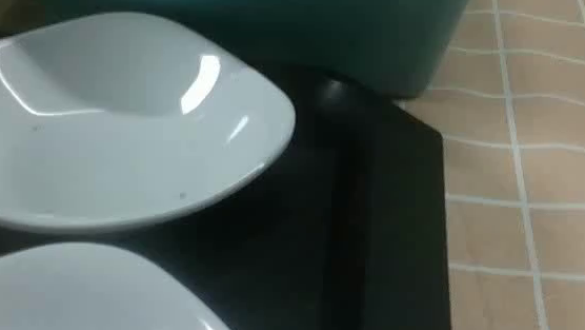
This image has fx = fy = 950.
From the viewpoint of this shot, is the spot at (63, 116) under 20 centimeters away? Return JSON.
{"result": false}
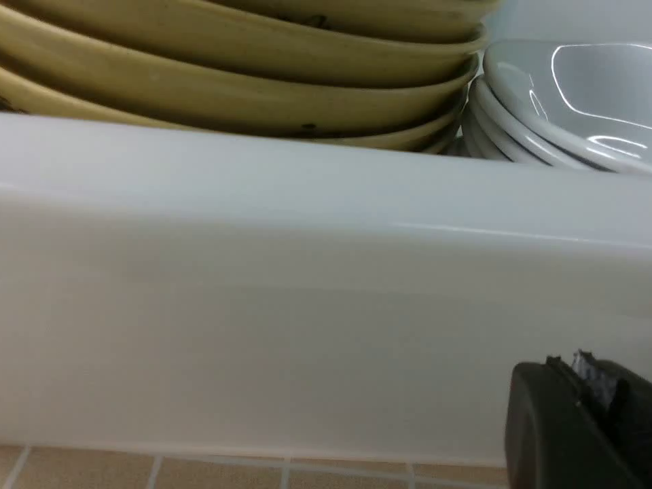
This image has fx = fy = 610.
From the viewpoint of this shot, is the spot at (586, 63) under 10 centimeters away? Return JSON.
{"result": false}
